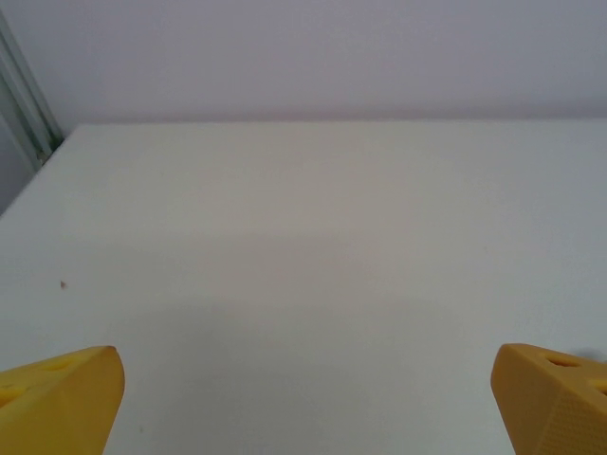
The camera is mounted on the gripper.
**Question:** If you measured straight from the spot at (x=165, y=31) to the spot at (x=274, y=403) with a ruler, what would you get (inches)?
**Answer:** approx 13.9 inches

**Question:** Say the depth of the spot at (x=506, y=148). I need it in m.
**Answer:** Estimated at 0.403 meters.

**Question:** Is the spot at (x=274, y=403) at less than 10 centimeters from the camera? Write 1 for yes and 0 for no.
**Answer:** 0

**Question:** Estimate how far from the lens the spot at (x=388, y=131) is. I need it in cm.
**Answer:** About 41.9 centimeters.

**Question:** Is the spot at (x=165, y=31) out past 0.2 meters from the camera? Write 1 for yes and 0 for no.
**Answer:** 1

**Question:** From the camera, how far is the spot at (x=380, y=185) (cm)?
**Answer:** The spot at (x=380, y=185) sits about 35.2 centimeters away.

